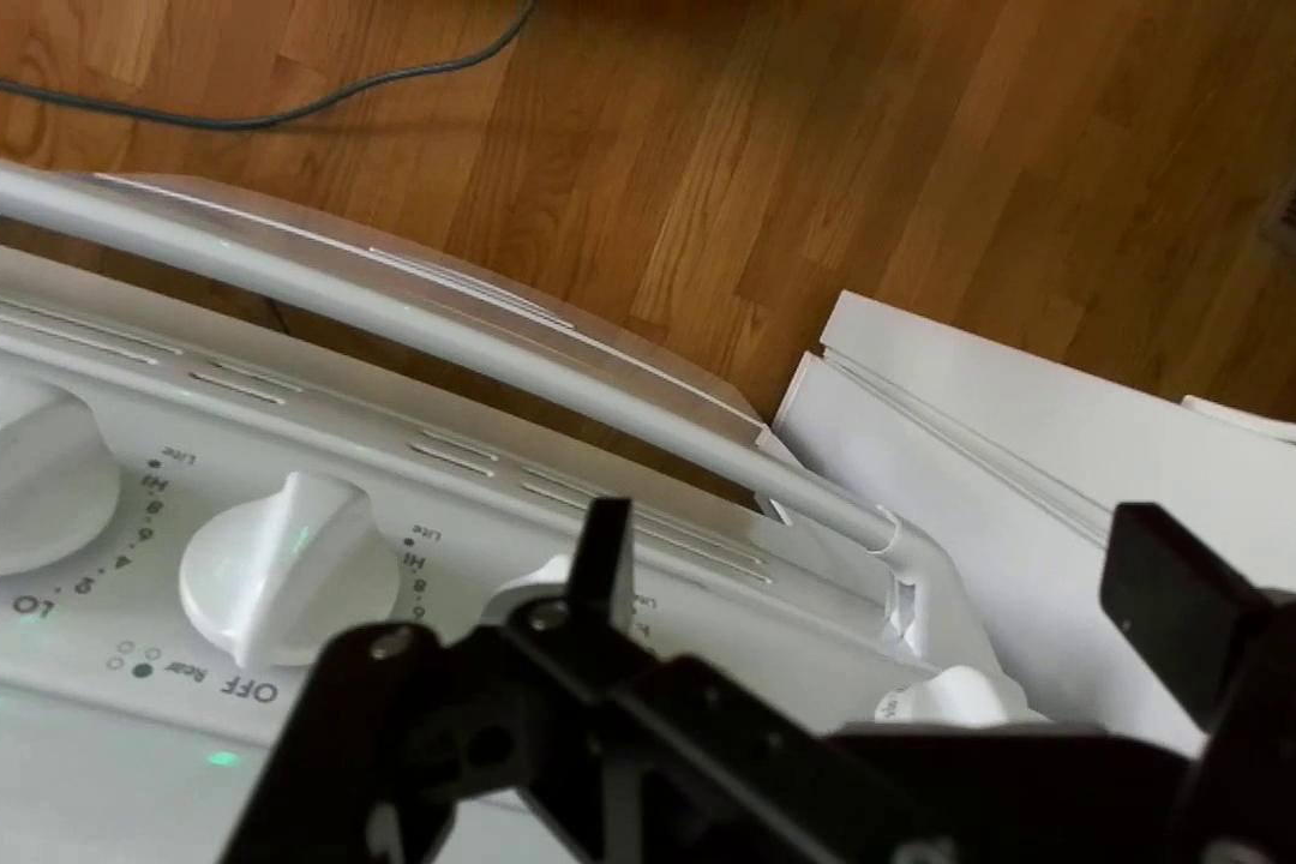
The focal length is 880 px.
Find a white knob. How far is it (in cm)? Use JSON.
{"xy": [23, 475], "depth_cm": 20.3}
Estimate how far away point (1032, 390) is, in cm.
63.7
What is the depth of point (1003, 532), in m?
0.608
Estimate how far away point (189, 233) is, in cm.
28.8
